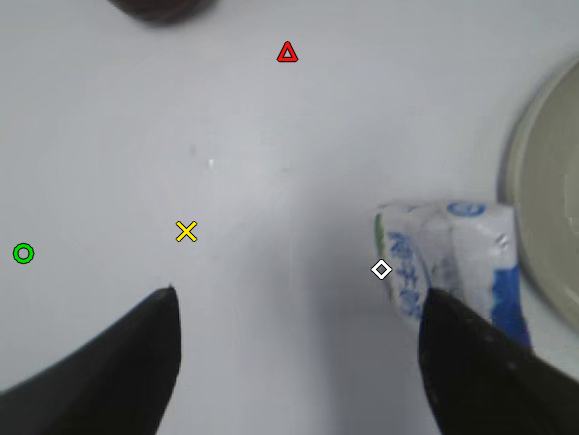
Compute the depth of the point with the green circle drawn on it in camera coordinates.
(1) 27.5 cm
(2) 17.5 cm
1
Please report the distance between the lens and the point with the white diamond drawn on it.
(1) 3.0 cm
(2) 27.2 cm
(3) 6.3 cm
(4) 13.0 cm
2
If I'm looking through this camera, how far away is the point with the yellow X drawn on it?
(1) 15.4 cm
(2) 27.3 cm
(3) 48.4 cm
2
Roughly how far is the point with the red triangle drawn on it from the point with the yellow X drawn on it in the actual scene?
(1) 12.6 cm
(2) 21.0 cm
1
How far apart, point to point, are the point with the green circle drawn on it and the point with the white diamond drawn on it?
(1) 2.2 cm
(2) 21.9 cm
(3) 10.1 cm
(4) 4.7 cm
2
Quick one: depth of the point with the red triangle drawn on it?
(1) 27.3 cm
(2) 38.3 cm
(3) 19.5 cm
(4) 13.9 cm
1
